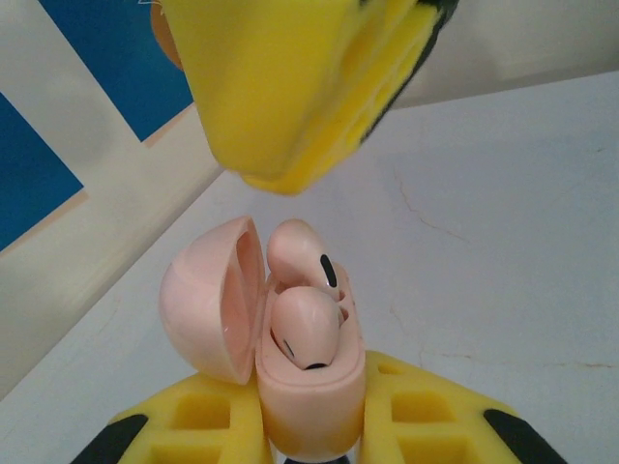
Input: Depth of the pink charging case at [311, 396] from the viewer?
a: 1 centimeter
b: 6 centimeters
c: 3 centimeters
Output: b
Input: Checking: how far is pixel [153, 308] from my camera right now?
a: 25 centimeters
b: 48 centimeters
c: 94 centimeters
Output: b
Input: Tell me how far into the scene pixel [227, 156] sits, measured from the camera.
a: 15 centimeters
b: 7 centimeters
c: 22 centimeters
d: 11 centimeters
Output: b
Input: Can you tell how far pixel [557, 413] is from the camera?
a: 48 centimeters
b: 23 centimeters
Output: b
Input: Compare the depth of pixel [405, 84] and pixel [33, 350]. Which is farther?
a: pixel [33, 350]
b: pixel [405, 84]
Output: a
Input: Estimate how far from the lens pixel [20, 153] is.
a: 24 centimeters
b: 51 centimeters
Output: b
